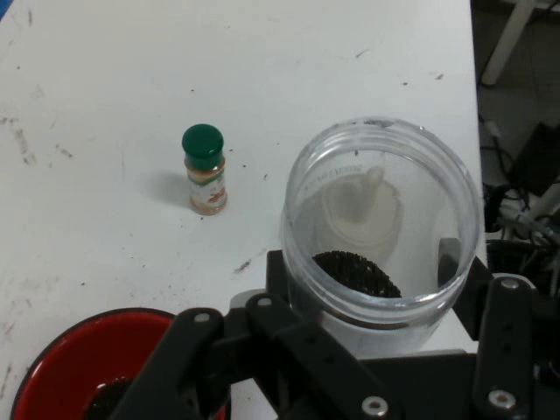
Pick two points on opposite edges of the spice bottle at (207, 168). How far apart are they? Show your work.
Real size ≈ 3.2 cm
Edge pixels: (188, 170), (223, 168)
Size in pixels = √((223 - 188)² + (170 - 168)²) = 35 px
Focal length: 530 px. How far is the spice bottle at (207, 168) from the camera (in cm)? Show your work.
Depth = focal length · real size / size in pixels = 530 · 3.2 / 35 = 48.5 cm
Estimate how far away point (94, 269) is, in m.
0.502
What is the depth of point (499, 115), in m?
1.362
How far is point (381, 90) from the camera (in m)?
0.644
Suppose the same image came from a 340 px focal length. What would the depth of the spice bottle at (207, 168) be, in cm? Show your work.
Depth = focal length · real size / size in pixels = 340 · 3.2 / 35 = 31.1 cm
